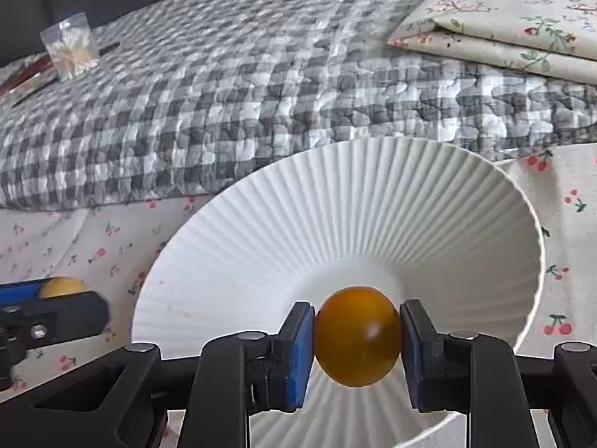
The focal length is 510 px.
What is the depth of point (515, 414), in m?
0.07
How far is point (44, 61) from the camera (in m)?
0.89
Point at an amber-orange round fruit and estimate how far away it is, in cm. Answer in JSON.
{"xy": [357, 327], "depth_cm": 12.9}
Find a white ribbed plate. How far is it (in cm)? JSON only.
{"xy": [399, 215], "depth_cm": 29.9}
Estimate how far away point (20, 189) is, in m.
0.47
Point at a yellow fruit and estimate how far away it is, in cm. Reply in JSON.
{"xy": [51, 286], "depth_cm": 19.3}
